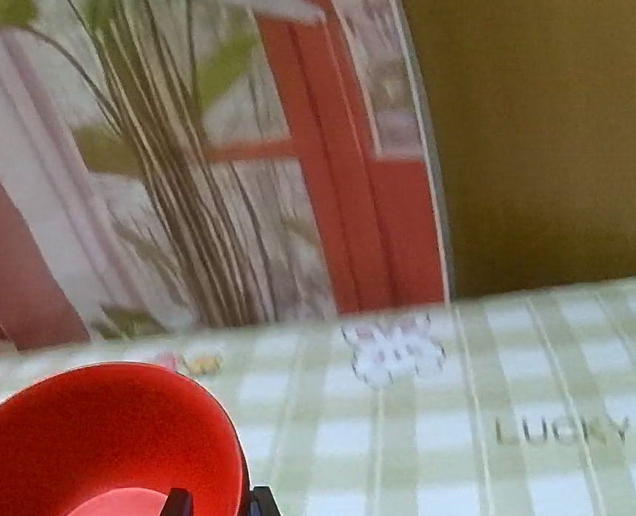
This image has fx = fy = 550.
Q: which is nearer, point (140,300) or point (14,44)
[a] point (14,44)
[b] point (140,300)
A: a
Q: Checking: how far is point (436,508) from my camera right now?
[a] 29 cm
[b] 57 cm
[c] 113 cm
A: a
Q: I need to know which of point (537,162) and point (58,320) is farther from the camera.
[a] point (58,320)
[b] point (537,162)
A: a
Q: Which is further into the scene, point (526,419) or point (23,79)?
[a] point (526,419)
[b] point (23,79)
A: b
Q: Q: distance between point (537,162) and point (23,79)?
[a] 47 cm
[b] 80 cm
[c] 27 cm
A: a
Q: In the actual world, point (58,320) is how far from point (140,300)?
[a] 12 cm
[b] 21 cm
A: a
